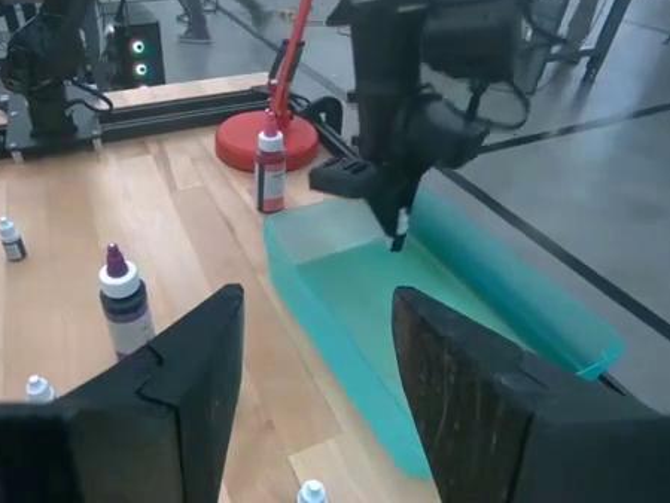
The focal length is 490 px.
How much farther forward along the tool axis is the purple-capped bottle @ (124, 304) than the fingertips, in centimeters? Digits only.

22.0

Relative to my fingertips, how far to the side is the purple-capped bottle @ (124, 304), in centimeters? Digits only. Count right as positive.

-12.1

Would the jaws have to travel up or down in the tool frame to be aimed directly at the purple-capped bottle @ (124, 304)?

down

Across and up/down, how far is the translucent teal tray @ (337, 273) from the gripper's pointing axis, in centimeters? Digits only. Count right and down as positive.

5.4, 15.7

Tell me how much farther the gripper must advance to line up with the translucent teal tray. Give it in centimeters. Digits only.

35.8

